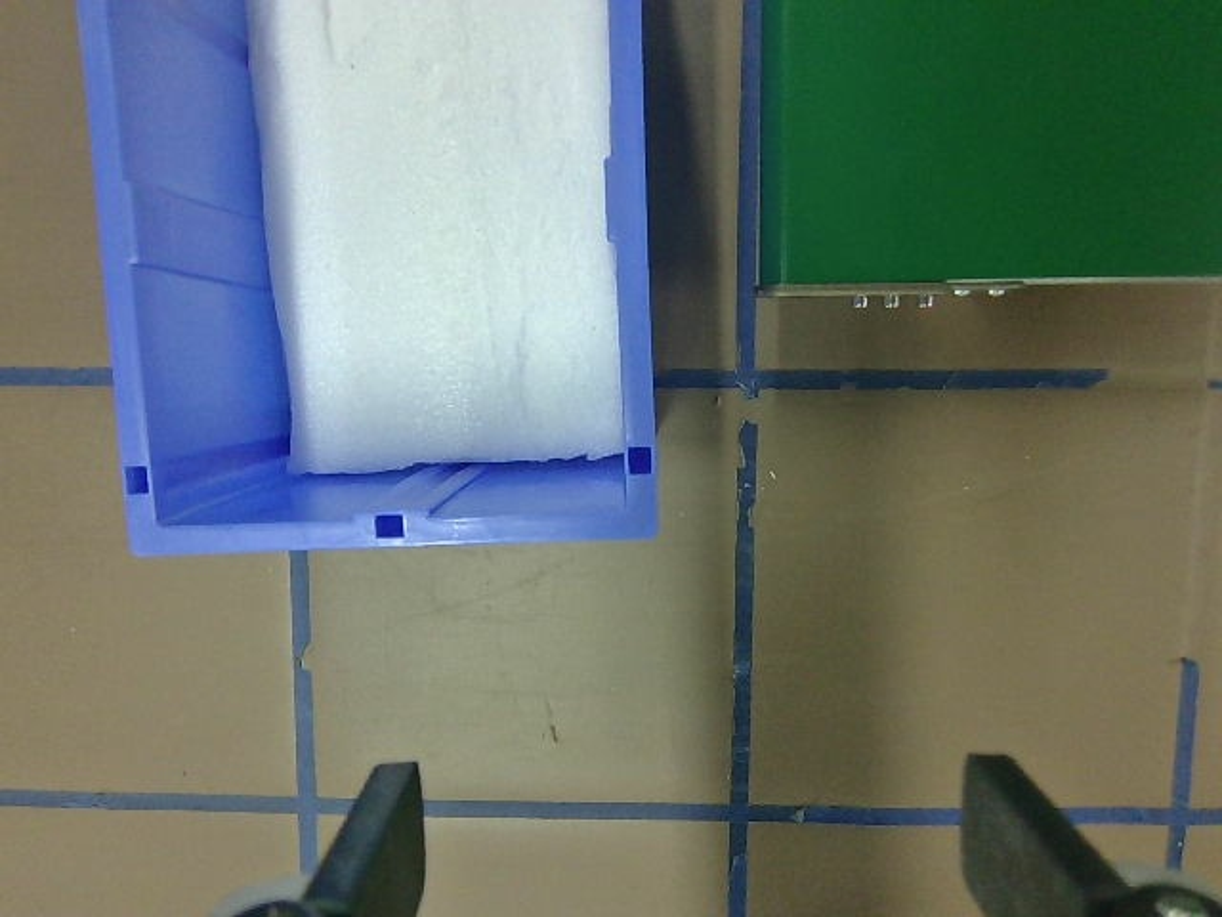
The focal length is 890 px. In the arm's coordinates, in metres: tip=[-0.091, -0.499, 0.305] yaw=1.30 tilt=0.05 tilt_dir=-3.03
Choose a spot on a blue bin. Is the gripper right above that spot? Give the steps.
Blue bin: pixel (201, 392)
Where the gripper would land: (654, 529)
Gap right in the image ~ -0.188 m
Gap up in the image ~ 0.075 m
Image right, in the arm's axes = (cos(yaw), sin(yaw)) = (cos(1.30), sin(1.30)) = (0.267, 0.964)
Image up, in the arm's axes = (-sin(yaw), cos(yaw)) = (-0.964, 0.267)
Move = gap right * image right + gap up * image up = -0.188 * (0.267, 0.964) + 0.075 * (-0.964, 0.267) = (-0.122, -0.161) m
Goal = tip + move = (-0.091, -0.499) + (-0.122, -0.161) = (-0.213, -0.660) m
Length of the move = sqrt((-0.122)**2 + (-0.161)**2) = 0.202 m
Lined up (within 0.02 m)? 0.202 >= 0.02, so no
